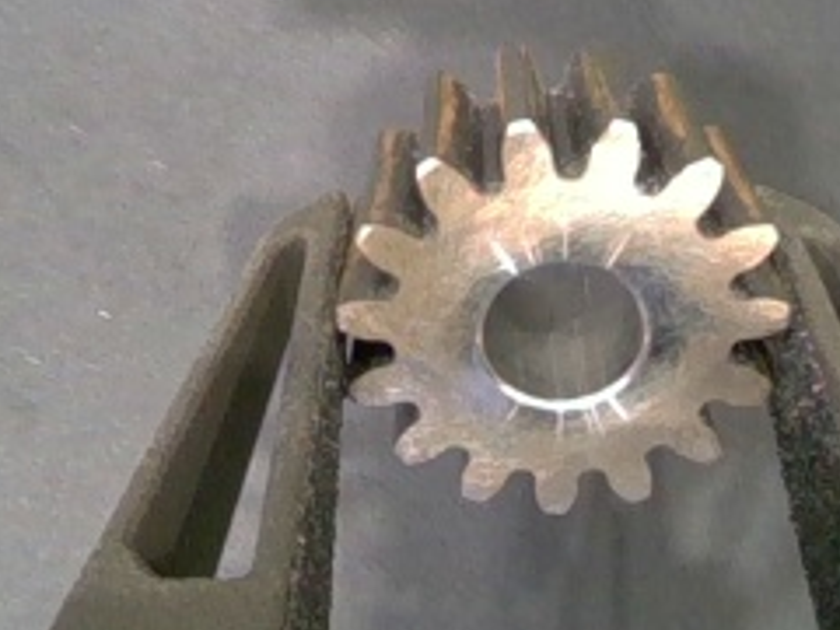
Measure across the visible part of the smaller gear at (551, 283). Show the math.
Actual span ≈ 3.9 cm
Edge pixels: (353, 244), (779, 329)
Apparent span = √((779 − 353)² + (329 − 244)²) = 434 px
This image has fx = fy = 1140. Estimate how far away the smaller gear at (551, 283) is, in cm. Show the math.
Depth = focal length × actual span ÷ apparent span = 1140 × 3.9 ÷ 434 = 10.2 cm
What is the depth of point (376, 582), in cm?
22.8
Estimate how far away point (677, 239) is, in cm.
10.0
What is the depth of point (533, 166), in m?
0.097
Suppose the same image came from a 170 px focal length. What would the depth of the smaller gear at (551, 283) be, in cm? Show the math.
Depth = focal length × actual span ÷ apparent span = 170 × 3.9 ÷ 434 = 1.5 cm
